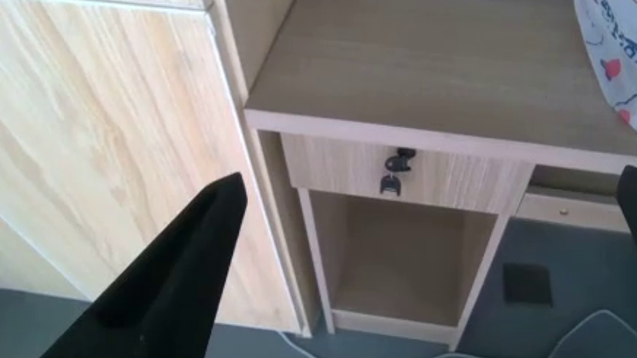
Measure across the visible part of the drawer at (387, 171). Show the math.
True size ~ 29.5 cm
Opposite edges: (286, 159), (523, 189)
Apparent size = sqrt((523 - 286)**2 + (189 - 159)**2) = 239 px
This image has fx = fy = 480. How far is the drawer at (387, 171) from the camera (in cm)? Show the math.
Depth = focal length * true size / apparent size = 480 * 29.5 / 239 = 59.2 cm
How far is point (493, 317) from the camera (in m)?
1.196
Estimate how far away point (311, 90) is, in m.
0.545
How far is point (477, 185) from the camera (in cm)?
59.2
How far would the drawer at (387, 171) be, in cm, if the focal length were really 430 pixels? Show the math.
Depth = focal length * true size / apparent size = 430 * 29.5 / 239 = 53.1 cm
